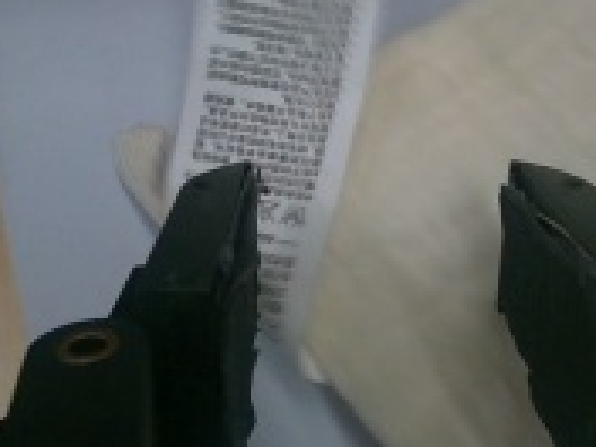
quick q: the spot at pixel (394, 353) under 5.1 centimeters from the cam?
no
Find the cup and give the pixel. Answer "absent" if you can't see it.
absent
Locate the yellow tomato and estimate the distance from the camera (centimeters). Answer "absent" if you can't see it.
absent
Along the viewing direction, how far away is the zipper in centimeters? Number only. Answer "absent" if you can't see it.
absent
